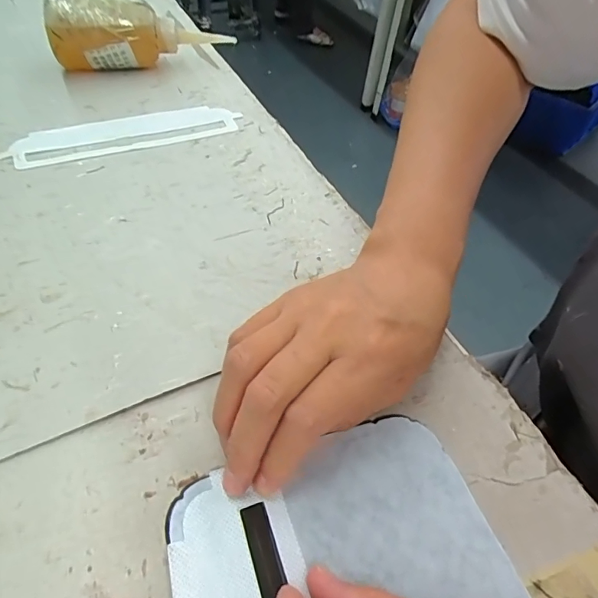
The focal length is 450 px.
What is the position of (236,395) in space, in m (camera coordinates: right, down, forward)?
(-0.027, 0.041, 0.188)

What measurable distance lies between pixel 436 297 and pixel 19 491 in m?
0.210

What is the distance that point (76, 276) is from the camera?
0.270m

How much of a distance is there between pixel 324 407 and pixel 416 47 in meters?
1.788

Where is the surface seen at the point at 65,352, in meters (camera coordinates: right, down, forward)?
(-0.125, 0.029, 0.234)

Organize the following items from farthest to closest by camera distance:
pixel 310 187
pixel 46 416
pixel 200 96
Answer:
pixel 200 96, pixel 310 187, pixel 46 416

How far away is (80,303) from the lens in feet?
0.842

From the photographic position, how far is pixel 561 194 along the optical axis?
1426 mm

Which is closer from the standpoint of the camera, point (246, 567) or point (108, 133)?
point (246, 567)

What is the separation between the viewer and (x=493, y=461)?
0.212 m

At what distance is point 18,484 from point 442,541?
0.605 ft

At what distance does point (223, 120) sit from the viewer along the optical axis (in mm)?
393

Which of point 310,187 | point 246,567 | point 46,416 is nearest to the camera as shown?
point 246,567

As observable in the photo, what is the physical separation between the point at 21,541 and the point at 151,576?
5.7cm

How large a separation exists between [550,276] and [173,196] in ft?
4.678

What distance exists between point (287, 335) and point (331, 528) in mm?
85

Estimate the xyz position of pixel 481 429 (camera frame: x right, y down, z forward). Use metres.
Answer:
(0.090, 0.065, 0.222)

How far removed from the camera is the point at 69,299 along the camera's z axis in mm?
258

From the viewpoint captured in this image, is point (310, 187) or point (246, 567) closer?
point (246, 567)

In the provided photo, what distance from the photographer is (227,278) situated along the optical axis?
0.900ft

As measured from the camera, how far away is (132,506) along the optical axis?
0.621ft

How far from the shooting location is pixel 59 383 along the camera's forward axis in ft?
0.729

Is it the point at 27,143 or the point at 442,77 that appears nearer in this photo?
the point at 442,77
